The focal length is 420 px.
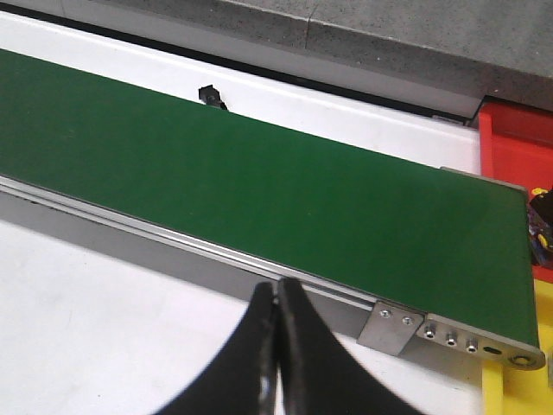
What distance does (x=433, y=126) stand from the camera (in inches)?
21.21

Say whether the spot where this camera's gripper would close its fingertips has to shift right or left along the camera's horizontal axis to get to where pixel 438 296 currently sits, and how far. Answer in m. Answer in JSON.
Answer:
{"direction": "right", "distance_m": 0.112}

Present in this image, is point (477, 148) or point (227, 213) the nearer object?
point (227, 213)

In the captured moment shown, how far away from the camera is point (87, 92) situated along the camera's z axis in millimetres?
418

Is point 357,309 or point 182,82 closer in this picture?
point 357,309

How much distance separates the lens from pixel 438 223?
0.344 meters

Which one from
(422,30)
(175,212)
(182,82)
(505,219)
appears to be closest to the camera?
(175,212)

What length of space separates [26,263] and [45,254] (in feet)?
0.052

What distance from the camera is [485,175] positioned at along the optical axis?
44.7 centimetres

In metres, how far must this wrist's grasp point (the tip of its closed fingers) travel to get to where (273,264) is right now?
0.192

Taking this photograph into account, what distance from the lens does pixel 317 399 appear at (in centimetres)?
6.3

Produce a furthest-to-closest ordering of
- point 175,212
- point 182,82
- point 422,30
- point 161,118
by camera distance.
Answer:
point 182,82, point 422,30, point 161,118, point 175,212

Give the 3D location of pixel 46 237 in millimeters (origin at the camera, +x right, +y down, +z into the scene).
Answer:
(-205, 36, 386)

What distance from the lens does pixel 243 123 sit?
405mm

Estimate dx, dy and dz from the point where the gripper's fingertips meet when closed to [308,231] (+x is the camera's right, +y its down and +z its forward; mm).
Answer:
(24, -6, 212)

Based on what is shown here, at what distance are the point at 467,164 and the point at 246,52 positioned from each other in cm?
31.1

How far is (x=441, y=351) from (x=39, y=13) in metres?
0.685

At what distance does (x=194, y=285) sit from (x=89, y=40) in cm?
42.7

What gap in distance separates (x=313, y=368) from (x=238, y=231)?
9.94 inches

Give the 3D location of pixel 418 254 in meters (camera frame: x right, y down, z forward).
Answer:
(0.109, 0.043, 0.323)

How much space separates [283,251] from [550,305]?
234 mm

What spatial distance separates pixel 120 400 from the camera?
0.306 m

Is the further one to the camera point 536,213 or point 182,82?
point 182,82

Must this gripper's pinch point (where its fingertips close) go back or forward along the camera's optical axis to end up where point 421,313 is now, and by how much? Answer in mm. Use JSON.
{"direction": "forward", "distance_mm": 175}

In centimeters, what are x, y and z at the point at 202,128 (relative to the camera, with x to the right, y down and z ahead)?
(-6.6, -6.4, 39.5)

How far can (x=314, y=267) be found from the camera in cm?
30.7

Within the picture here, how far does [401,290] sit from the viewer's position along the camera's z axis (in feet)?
0.986
